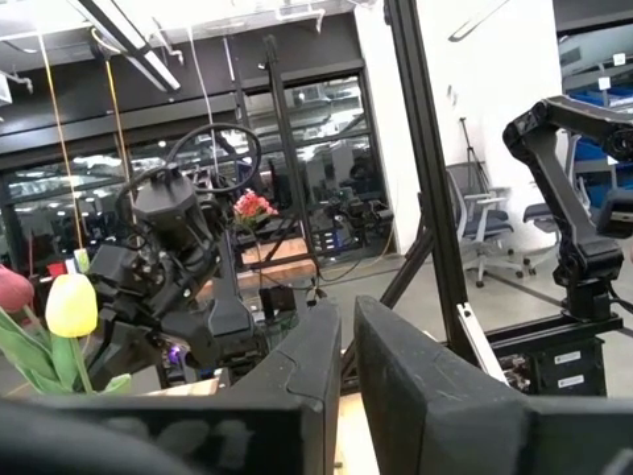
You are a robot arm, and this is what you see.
1. From the camera's point of view, which is nearer: point (x=54, y=378) or point (x=57, y=169)? Tell me briefly.
The closer one is point (x=54, y=378).
2. Depth reading at point (x=479, y=252)? Tell me briefly.
I'd say 3.78 metres.
3. Find out if point (x=542, y=144) is farther than 1 metre from the camera
Write 1 for yes and 0 for no.
0
4. Which would the camera see as farther away: point (x=199, y=100) or point (x=133, y=211)? Tell me briefly.
Point (x=199, y=100) sits farther back.
